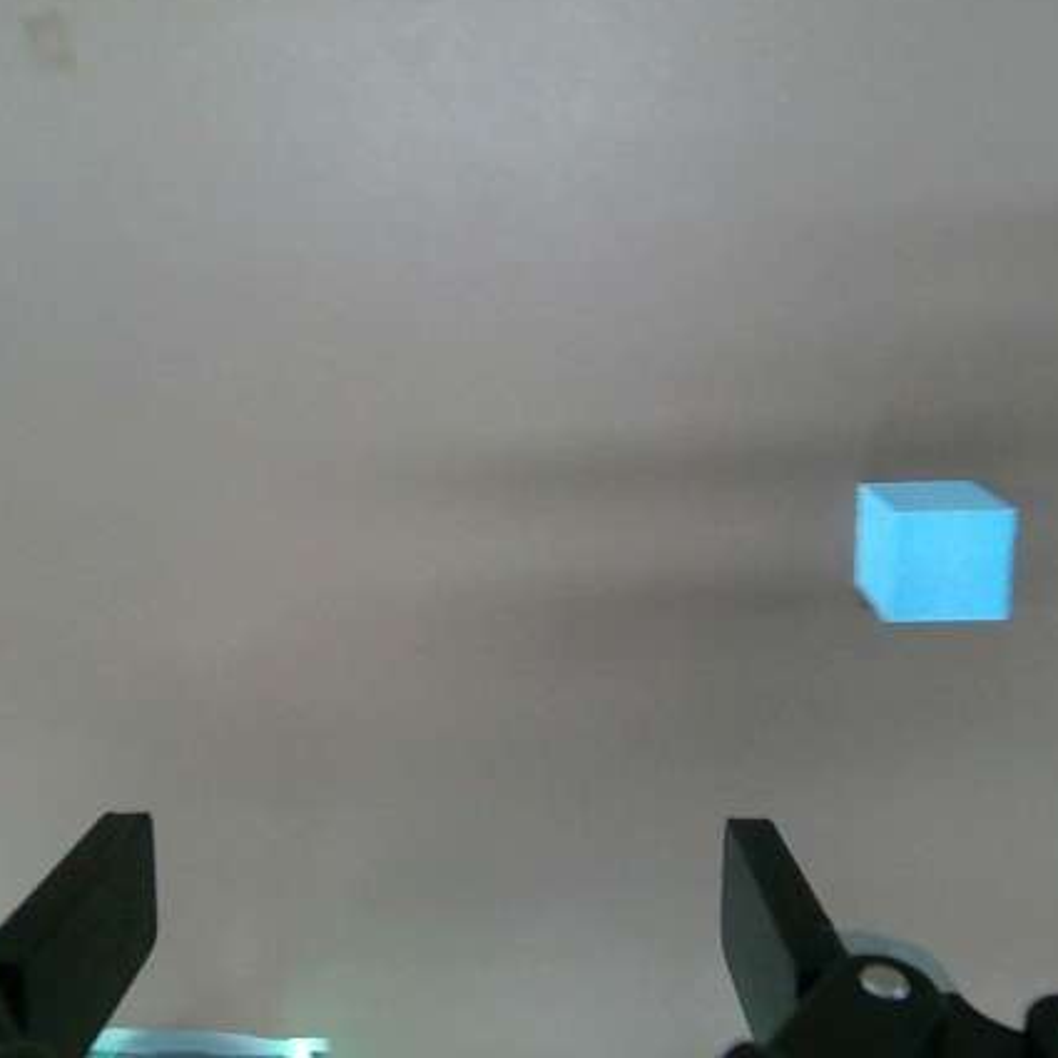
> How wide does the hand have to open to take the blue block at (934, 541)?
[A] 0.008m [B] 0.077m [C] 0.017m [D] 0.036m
[B]
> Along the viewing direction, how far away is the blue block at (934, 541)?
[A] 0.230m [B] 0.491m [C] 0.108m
[B]
